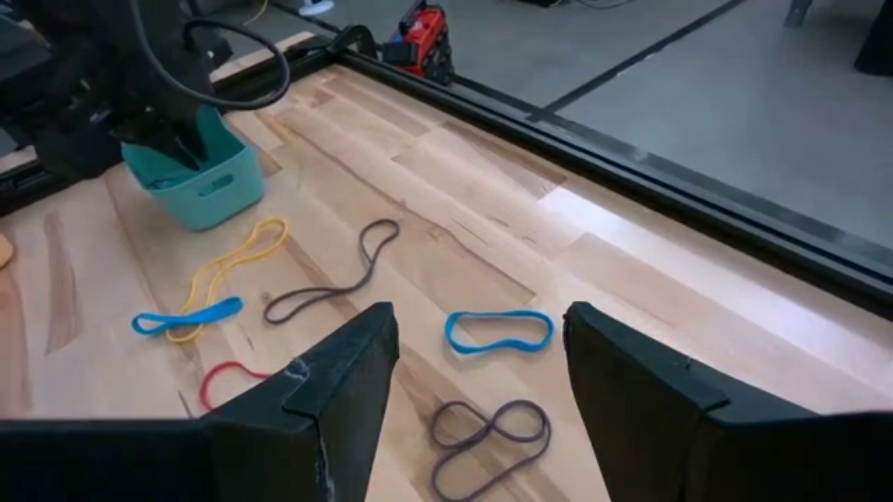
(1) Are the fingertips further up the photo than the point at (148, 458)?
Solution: Yes
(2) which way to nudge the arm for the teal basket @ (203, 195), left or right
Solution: Left
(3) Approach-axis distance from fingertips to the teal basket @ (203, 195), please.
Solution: Approx. 0.309 m
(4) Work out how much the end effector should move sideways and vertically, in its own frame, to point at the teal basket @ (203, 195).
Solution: Left by 0.232 m; down by 0.043 m
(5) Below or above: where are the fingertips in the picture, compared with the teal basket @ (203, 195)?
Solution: Below
